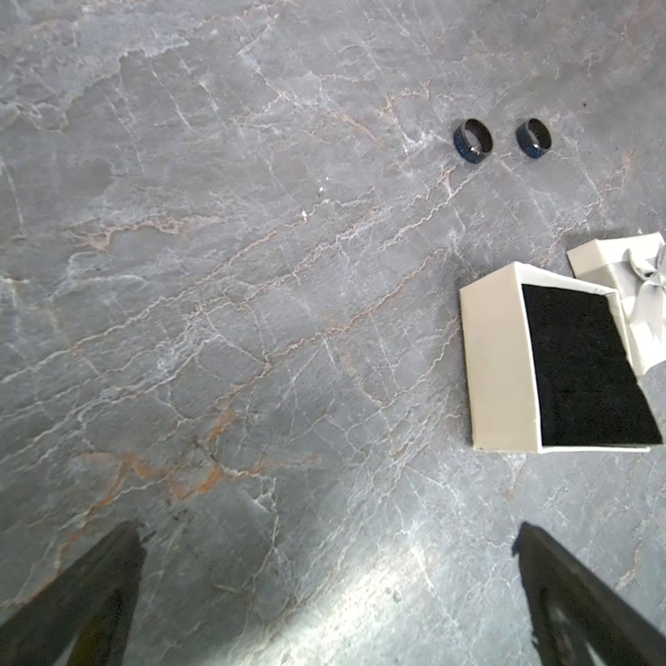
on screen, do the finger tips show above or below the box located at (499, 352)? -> below
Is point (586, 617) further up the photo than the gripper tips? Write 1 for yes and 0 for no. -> 0
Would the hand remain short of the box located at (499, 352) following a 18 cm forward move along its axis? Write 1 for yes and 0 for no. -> 0
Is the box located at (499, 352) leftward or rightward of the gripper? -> right
